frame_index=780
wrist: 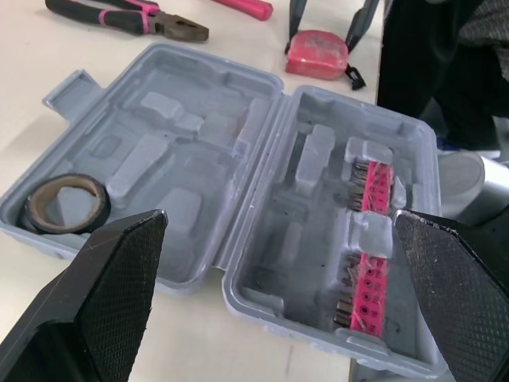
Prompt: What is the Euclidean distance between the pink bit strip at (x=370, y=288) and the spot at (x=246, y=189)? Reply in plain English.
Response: Straight-line distance, the pink bit strip at (x=370, y=288) to the spot at (x=246, y=189): 9.3 cm.

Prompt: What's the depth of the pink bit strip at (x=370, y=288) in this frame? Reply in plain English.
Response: From the lens, the pink bit strip at (x=370, y=288) is about 18.4 cm away.

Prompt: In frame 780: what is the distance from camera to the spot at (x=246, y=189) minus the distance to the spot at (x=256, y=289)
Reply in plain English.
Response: Along the optical axis, the spot at (x=246, y=189) is offset behind the spot at (x=256, y=289) by 3.3 cm.

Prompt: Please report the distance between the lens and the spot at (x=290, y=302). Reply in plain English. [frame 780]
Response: The range from the camera to the spot at (x=290, y=302) is 18.2 cm.

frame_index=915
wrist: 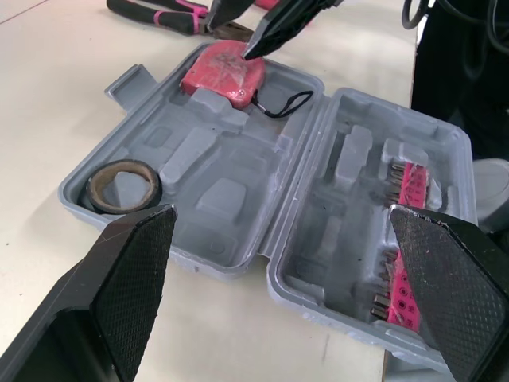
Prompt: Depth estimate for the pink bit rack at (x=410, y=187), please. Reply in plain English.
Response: Relative to the camera, the pink bit rack at (x=410, y=187) sits at a depth of 22.3 cm.

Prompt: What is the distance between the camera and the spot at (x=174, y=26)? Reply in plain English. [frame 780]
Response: The spot at (x=174, y=26) has a depth from the camera of 31.9 cm.

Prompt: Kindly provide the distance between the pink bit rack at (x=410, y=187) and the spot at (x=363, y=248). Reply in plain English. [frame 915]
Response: The direct distance between the pink bit rack at (x=410, y=187) and the spot at (x=363, y=248) works out to 6.1 cm.

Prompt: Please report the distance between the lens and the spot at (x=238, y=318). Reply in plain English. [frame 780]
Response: The distance from the camera to the spot at (x=238, y=318) is 17.5 cm.

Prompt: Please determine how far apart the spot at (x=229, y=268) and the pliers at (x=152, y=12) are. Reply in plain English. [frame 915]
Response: A string stretched from the spot at (x=229, y=268) to the pliers at (x=152, y=12) would measure 28.7 cm.

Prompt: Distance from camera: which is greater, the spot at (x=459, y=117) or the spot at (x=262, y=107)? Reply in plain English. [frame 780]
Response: Depth comparison of the spot at (x=459, y=117) and the spot at (x=262, y=107): the farther is the spot at (x=459, y=117).

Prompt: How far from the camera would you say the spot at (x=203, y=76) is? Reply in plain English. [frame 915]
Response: The distance from the camera to the spot at (x=203, y=76) comes out to 25.8 cm.

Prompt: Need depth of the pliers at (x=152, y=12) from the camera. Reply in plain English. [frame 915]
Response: The camera sees the pliers at (x=152, y=12) at a depth of 31.9 cm.

